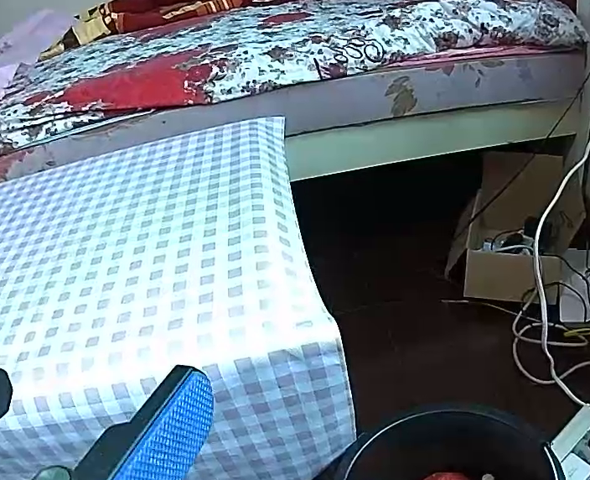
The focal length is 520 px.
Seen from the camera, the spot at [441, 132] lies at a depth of 100 centimeters.
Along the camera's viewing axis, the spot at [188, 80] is 91 centimeters out.
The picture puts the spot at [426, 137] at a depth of 100 centimeters.
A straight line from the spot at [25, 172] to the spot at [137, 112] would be 27 centimeters long.
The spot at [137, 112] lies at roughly 90 centimeters from the camera.
